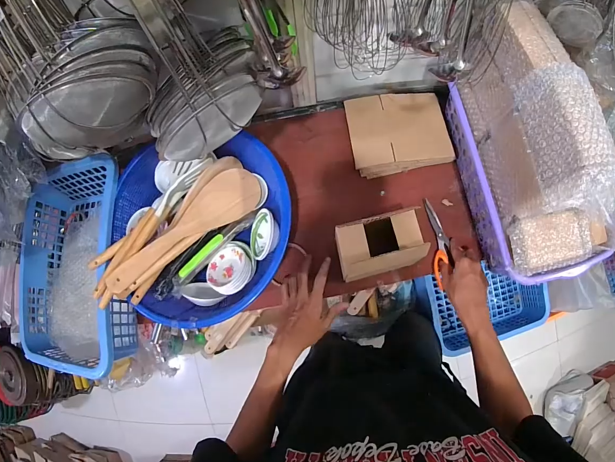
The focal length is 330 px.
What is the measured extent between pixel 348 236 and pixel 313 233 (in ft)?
0.463

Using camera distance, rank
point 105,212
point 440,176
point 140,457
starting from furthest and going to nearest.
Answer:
1. point 140,457
2. point 440,176
3. point 105,212

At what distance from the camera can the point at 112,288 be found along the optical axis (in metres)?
0.445

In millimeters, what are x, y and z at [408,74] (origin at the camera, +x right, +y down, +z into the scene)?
(224, -358, 667)

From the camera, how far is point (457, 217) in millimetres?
613

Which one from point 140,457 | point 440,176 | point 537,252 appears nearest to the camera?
point 537,252

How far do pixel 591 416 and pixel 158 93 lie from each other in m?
1.943

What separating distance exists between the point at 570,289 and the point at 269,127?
106.6cm

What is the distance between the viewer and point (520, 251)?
426 mm

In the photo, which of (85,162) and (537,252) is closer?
(537,252)

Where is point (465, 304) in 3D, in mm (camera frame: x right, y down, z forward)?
(253, 121, 481)

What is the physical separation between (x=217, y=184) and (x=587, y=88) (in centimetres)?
60.3

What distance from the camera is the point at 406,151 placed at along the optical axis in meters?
0.615

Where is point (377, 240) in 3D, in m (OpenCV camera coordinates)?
(0.108, 0.015, 0.499)

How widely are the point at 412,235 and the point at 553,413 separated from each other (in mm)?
1440

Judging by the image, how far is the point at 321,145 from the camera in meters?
0.647

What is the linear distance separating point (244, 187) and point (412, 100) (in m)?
0.391

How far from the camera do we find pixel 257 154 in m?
0.529

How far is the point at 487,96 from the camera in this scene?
45.5 cm

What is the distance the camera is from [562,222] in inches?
16.83

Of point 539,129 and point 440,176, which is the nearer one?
point 539,129

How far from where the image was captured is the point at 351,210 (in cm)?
64.1
